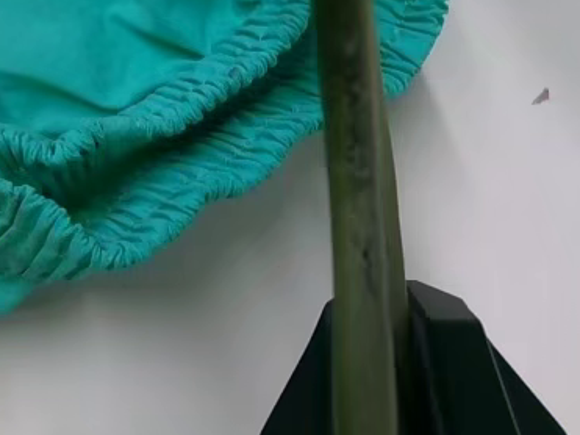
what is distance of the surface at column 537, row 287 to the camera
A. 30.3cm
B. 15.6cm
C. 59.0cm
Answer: B.
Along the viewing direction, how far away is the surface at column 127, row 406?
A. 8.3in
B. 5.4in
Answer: B.
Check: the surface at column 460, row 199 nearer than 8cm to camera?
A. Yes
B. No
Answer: B.
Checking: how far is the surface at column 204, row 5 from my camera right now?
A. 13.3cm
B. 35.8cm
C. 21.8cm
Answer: A.
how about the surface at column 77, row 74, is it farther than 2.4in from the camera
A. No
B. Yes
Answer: B.
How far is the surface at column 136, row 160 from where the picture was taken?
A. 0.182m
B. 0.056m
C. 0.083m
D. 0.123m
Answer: D.
